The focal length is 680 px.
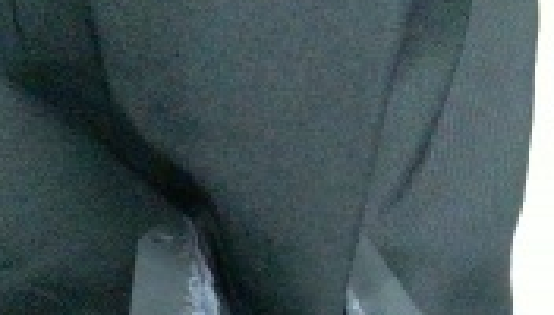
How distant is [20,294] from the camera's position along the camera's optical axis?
0.116 metres

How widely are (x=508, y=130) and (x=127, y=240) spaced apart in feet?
0.255

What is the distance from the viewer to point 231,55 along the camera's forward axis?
8.1 cm

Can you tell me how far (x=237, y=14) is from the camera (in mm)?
81

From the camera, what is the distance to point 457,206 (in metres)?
0.130

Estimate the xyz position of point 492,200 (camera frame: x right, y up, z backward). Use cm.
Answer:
(4.0, -0.8, -13.4)

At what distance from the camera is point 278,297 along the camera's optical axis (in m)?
0.078

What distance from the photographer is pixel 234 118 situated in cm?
8.1

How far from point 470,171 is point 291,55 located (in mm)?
64

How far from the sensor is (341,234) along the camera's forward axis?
7.8 cm

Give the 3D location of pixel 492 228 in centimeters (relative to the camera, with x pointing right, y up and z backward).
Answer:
(4.0, -1.4, -13.3)

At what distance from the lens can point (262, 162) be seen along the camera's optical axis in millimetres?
80

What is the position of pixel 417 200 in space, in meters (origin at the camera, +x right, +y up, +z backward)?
(0.026, -0.008, -0.132)

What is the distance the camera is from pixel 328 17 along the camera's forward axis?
0.269 feet
